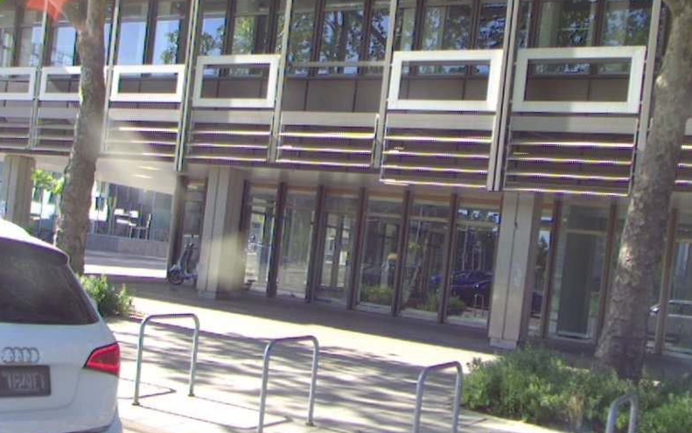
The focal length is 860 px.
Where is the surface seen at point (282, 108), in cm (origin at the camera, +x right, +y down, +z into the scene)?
(-137, -219, 1849)

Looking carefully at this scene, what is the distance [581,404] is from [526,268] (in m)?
7.58

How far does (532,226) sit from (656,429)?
8.16 metres

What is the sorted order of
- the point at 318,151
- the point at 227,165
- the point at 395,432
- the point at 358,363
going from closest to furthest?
the point at 395,432 < the point at 358,363 < the point at 318,151 < the point at 227,165

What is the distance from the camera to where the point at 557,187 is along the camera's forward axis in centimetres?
1559

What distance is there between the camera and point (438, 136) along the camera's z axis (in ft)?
58.3

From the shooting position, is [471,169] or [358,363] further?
[471,169]

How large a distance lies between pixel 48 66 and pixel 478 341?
1398cm

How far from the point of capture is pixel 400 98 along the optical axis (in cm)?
1796

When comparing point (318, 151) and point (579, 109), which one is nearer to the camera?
point (579, 109)

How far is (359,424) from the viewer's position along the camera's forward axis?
8.58 metres

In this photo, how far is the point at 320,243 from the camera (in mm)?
22635

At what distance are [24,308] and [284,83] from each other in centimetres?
1505

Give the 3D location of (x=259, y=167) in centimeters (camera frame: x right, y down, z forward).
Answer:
(-201, -108, 1998)

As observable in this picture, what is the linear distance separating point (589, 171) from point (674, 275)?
3747mm

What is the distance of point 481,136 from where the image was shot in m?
17.3

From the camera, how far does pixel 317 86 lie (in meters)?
19.3

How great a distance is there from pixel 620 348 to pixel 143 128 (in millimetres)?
14394

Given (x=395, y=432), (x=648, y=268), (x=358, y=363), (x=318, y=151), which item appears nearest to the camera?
(x=395, y=432)

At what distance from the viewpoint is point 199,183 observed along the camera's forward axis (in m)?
24.8

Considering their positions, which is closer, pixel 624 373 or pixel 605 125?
pixel 624 373

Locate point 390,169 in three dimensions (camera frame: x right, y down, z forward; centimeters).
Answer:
(86, -88, 1699)

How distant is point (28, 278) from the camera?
14.5ft
